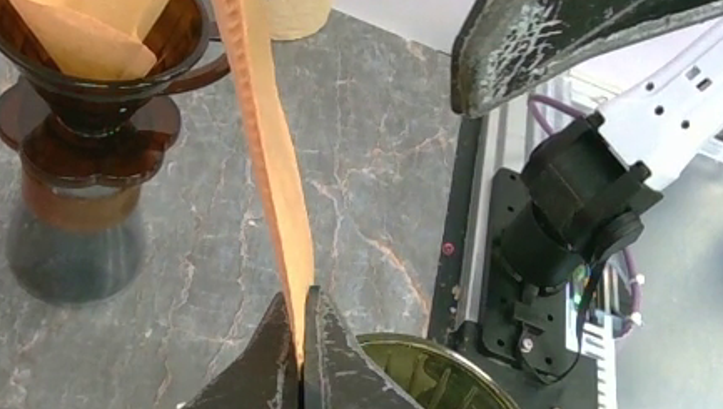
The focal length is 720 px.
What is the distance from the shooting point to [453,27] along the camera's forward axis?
0.772 metres

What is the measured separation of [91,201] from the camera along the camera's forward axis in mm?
388

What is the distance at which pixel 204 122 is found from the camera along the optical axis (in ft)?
1.957

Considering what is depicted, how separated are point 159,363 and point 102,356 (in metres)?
0.036

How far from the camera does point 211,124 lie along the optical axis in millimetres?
598

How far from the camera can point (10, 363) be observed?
422mm

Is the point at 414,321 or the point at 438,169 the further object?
the point at 438,169

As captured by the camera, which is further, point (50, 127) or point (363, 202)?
point (363, 202)

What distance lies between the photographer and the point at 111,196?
1.292 feet

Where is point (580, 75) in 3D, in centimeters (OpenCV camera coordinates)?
(24.1, -14.3, 82.0)

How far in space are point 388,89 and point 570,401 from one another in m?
0.332

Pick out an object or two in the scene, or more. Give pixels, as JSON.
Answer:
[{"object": "filter", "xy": [249, 80]}]

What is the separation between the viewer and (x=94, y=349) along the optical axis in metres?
0.446

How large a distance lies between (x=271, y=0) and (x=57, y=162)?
13.26 inches

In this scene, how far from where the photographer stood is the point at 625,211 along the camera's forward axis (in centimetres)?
49.9

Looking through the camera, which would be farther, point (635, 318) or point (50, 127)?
point (635, 318)

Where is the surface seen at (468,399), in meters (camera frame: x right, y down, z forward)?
(0.041, 0.076, 0.283)

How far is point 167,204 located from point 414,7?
0.368 meters
